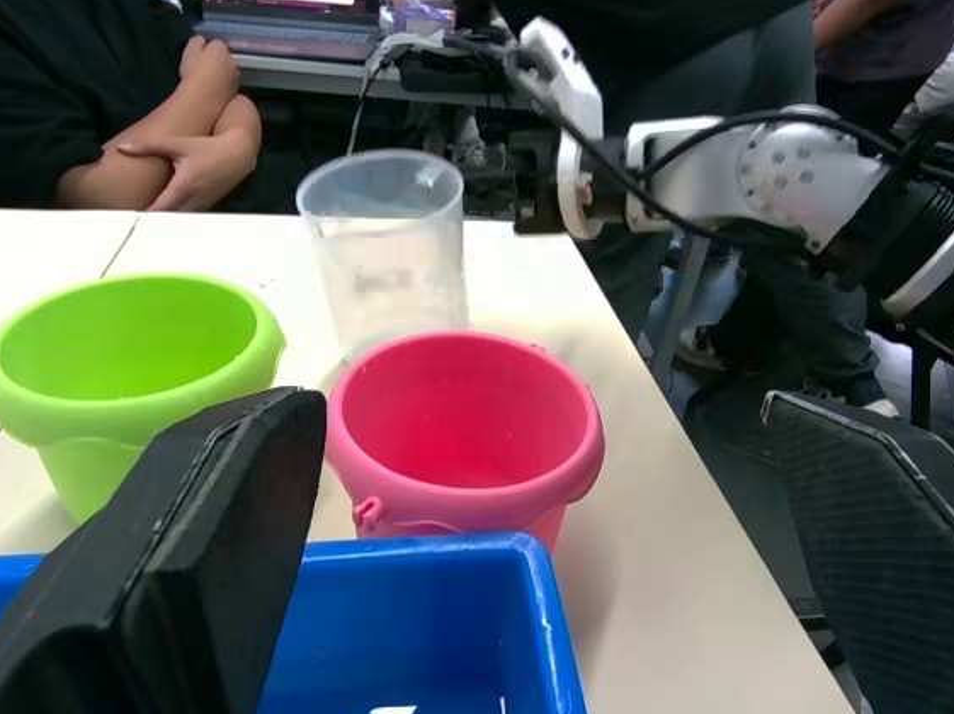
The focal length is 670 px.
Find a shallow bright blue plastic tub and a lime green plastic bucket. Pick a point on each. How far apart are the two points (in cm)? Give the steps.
Shallow bright blue plastic tub: pixel (439, 633), depth ≈ 22.2 cm
Lime green plastic bucket: pixel (114, 357), depth ≈ 31.4 cm
Difference across the image ≈ 19.3 cm
Depth difference = 31.4 − 22.2 = 9.2 cm
Total distance = √(difference across the image² + depth difference²) = √(19.3² + 9.2²) = 21.4 cm
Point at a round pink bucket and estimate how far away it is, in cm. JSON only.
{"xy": [463, 432], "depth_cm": 31.4}
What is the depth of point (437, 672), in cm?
23.0
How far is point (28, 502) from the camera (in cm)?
31.3
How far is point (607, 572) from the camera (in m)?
0.305
